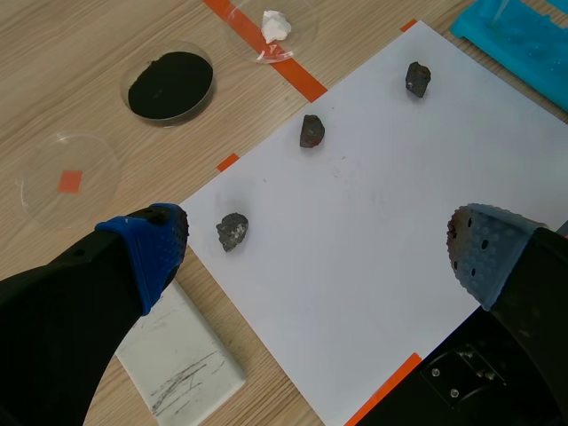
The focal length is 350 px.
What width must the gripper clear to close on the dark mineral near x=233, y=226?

26 mm

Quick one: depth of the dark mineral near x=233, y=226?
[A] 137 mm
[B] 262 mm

[B]

